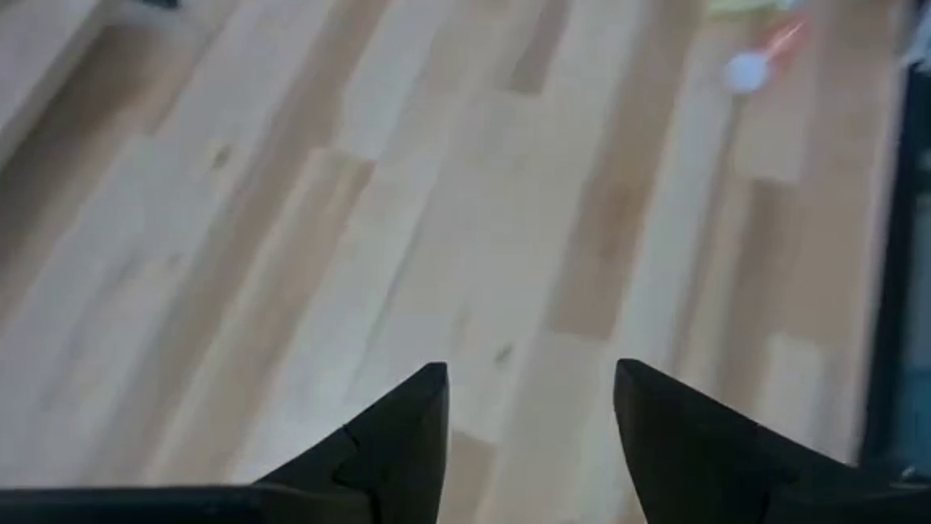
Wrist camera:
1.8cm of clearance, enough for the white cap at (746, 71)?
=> no
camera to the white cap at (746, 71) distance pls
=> ~36.2cm
